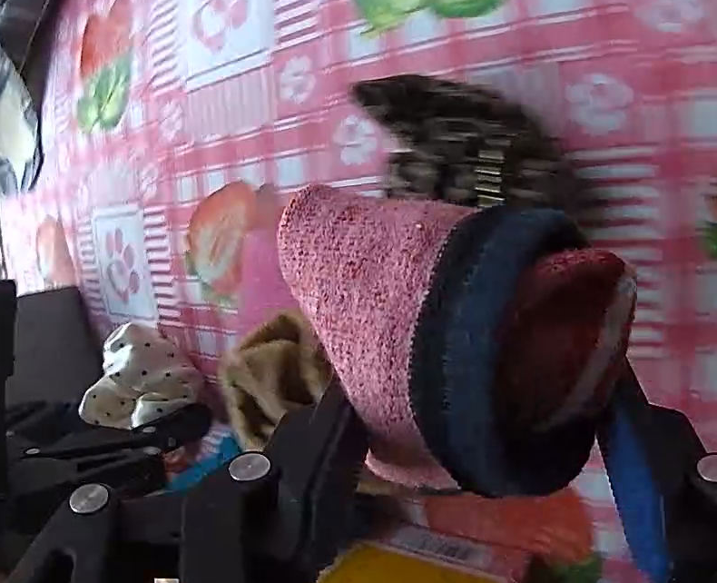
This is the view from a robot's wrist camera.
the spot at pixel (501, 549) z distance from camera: 21 cm.
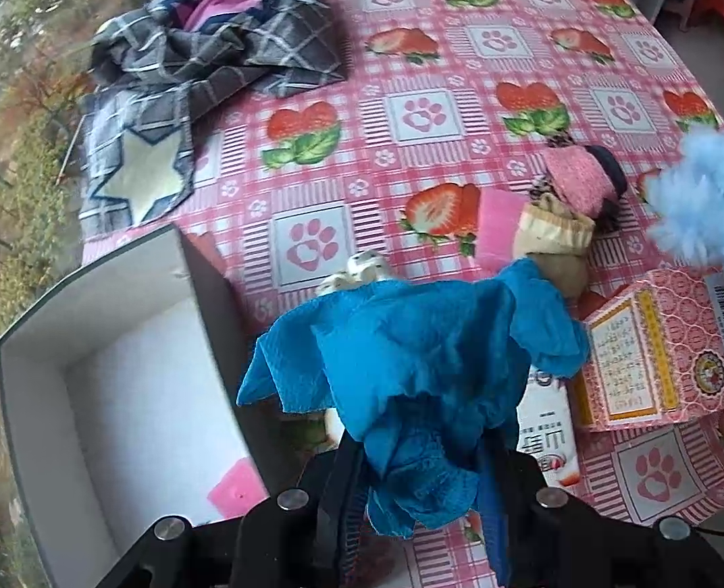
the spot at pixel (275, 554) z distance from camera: 6 cm.
